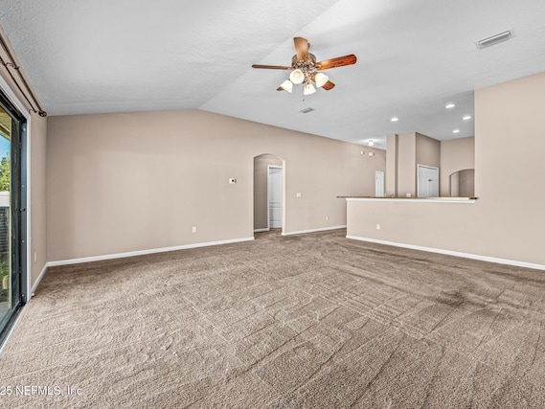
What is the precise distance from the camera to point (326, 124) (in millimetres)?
6385

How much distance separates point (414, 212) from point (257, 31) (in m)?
4.60

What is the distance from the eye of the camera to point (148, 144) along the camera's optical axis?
497 cm

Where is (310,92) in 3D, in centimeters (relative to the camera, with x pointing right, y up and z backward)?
(52, 150, -338)

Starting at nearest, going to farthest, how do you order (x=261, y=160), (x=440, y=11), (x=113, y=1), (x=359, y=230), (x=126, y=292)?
(x=113, y=1) → (x=440, y=11) → (x=126, y=292) → (x=359, y=230) → (x=261, y=160)

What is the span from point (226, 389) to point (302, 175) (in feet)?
20.5

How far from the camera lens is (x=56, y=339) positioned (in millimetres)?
2067

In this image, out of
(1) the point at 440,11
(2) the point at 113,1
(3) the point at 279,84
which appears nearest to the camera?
(2) the point at 113,1

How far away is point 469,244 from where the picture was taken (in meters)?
4.41

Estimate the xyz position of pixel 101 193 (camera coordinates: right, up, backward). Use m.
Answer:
(-2.95, 0.20, -4.56)

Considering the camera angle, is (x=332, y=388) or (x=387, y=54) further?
(x=387, y=54)

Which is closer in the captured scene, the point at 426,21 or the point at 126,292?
the point at 426,21

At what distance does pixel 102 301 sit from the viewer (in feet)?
9.17

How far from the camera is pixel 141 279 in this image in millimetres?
3493

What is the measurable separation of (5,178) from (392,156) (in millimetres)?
7774

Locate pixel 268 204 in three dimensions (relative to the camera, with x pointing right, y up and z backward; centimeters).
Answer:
(-9, 0, -811)

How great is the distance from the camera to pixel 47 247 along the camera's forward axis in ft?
13.7

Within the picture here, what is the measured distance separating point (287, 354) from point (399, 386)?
705mm

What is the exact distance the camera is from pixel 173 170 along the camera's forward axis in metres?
5.22

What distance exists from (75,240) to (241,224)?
3.11m

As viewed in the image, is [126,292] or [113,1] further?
[126,292]

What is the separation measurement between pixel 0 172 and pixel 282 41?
295cm

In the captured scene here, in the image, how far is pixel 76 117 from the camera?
4.37 meters
